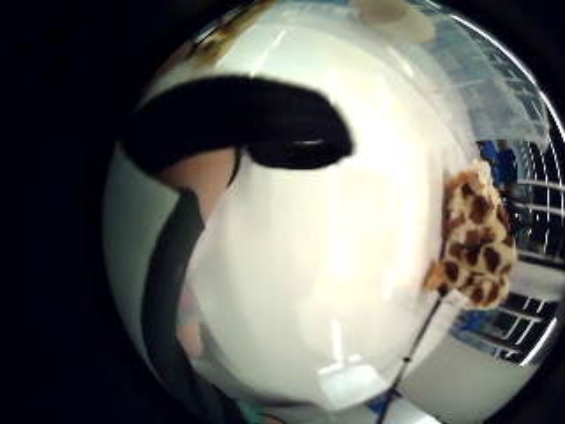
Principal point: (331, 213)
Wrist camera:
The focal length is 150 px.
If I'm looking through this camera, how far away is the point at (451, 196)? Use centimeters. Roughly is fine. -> 13 cm
